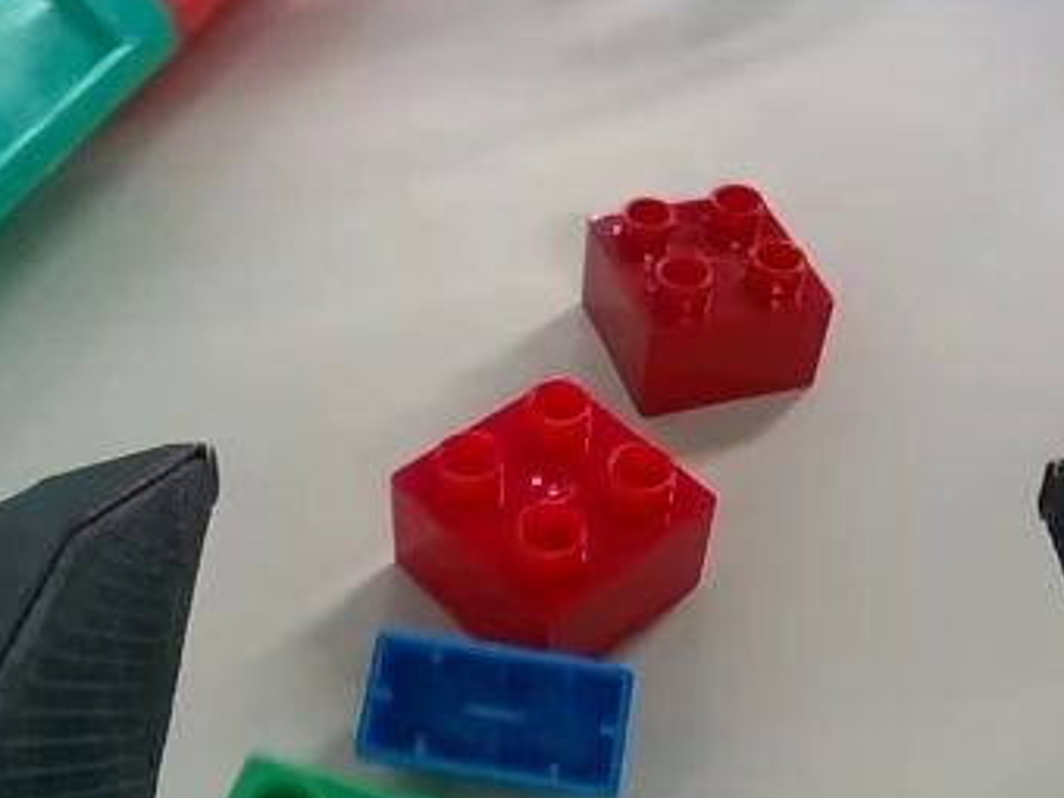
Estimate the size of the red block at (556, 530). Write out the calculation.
Actual size ≈ 3.7 cm
Endpoints: (457, 436), (652, 622)
Size in the image = √((652 − 457)² + (622 − 436)²) = 269 px
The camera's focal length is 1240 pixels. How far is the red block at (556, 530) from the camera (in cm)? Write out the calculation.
Distance from the camera = focal length × actual size ÷ size in the image = 1240 × 3.7 ÷ 269 = 17.1 cm
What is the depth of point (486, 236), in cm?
23.4
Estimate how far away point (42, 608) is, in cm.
6.9
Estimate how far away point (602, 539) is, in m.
0.161
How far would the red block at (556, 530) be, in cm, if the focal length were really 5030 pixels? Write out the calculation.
Distance from the camera = focal length × actual size ÷ size in the image = 5030 × 3.7 ÷ 269 = 69.2 cm
